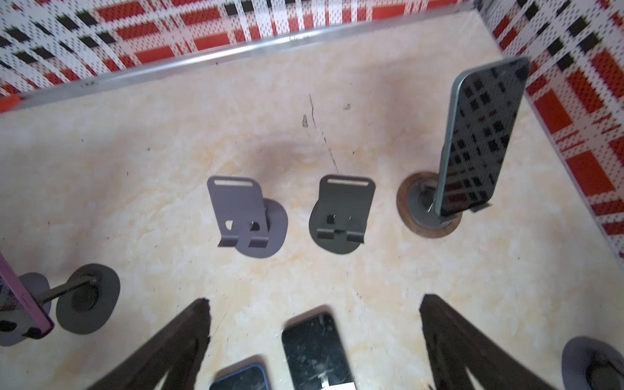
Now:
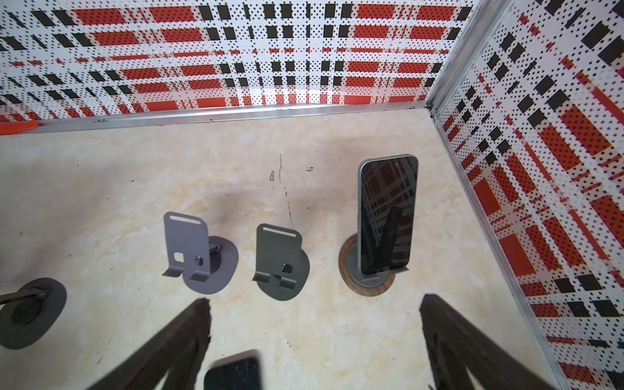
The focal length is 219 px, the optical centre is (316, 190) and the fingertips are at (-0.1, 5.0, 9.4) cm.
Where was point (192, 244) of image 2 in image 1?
[246, 209]
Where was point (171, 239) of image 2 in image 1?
[221, 206]
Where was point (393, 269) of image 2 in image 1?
[474, 206]
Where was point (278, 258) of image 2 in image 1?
[345, 211]
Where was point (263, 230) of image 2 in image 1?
[327, 183]
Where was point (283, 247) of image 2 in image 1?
[353, 198]
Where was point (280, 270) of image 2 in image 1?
[346, 224]
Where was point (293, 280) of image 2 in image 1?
[360, 233]
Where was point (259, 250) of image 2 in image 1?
[320, 205]
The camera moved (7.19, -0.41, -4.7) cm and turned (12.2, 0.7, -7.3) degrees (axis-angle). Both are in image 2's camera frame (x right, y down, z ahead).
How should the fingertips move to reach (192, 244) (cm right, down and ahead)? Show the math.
In image 1: (246, 209)
Lens distortion: small
Corrected for the turn = (246, 209) rotated by (-12.2, -0.7, 7.3) degrees = (235, 248)
Shift in x = 235 - 192 = 43 px
Pixels from centre = 235 - 316 = -81 px
Depth = (focal length * move right - pixels from centre * move ahead) / shift = (219 * 7.19 - (-81) * (-4.7)) / 43 = (1574.61 - 380.7) / 43 = 1193.91 / 43 = 27.8 cm
Right of the camera ~ -15.8 cm
Down from the camera ~ 6.5 cm
Offset = (right, down, depth) - fingertips = (-15.8, 6.5, 27.8) - (-0.1, 5.0, 9.4) = (-15.7, 1.5, 18.4) cm
Would closing now pinch that exact spot? no
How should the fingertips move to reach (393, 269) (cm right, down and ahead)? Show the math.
In image 1: (474, 206)
Lens distortion: small
Corrected for the turn = (474, 206) rotated by (-12.2, -0.7, 7.3) degrees = (471, 275)
Shift in x = 471 - 393 = 78 px
Pixels from centre = 471 - 316 = 155 px
Depth = (focal length * move right - pixels from centre * move ahead) / shift = (219 * 7.19 - 155 * (-4.7)) / 78 = (1574.61 - (-728.5)) / 78 = 2303.11 / 78 = 29.5 cm
Right of the camera ~ 10.4 cm
Down from the camera ~ 10.0 cm
Offset = (right, down, depth) - fingertips = (10.4, 10.0, 29.5) - (-0.1, 5.0, 9.4) = (10.5, 5.0, 20.1) cm
Would closing now pinch that exact spot? no
